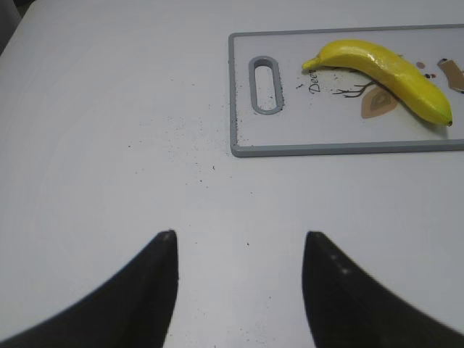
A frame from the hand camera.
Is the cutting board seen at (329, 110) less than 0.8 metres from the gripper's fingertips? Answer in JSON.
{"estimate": true}
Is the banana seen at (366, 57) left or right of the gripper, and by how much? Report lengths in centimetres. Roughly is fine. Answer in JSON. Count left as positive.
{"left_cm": -16}
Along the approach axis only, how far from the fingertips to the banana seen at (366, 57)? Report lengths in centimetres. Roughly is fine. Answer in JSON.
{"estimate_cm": 37}
